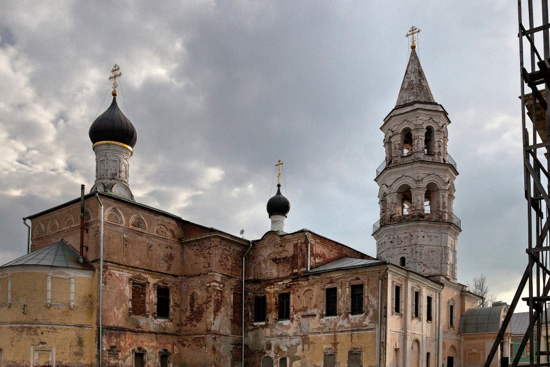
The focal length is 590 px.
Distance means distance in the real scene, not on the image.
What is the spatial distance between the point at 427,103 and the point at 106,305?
19.0 m

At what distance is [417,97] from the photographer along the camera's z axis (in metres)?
31.9

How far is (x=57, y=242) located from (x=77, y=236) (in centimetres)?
86

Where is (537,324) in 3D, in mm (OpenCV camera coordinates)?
(5025, 2700, 11207)

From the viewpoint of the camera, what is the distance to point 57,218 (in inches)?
1090

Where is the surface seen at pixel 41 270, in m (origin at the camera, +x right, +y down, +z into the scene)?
(-9.47, 3.55, 23.62)

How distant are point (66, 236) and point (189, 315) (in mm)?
6776

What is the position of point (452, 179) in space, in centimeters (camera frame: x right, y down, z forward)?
(942, -21, 3113)

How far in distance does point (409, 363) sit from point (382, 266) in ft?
14.7

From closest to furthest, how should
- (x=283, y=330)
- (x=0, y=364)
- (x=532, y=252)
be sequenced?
1. (x=532, y=252)
2. (x=0, y=364)
3. (x=283, y=330)

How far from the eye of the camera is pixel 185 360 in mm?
27216

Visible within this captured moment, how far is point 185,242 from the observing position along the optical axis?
28956 mm

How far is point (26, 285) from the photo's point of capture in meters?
23.5

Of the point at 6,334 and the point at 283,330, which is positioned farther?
the point at 283,330

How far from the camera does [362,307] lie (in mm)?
25087

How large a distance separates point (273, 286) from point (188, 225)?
17.4 feet

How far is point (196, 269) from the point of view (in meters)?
28.2

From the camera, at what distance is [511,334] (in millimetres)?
35806

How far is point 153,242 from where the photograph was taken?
90.8ft

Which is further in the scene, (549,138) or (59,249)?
(59,249)

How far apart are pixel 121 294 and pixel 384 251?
44.7 ft

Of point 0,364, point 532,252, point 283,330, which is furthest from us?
point 283,330

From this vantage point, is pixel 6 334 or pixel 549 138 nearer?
pixel 549 138
